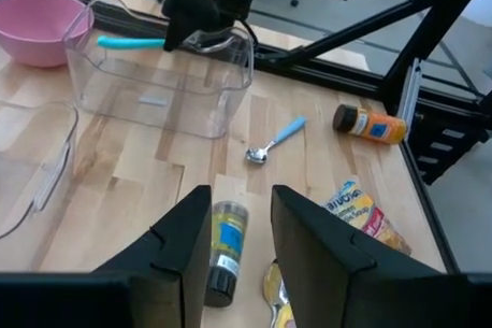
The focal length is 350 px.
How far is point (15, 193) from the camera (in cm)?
39.4
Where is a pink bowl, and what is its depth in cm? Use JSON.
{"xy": [38, 24], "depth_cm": 57.8}
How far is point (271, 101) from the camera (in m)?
0.62
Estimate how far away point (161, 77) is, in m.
0.60
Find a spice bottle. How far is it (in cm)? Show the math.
Position in the image: (226, 247)
Edge pixels: (222, 306), (231, 201)
Span in pixels = sqrt((231 - 222)**2 + (306 - 201)**2) = 105 px
Physical span ~ 10.9 cm
Depth = focal length * physical span / span in pixels = 350 * 10.9 / 105 = 36.3 cm
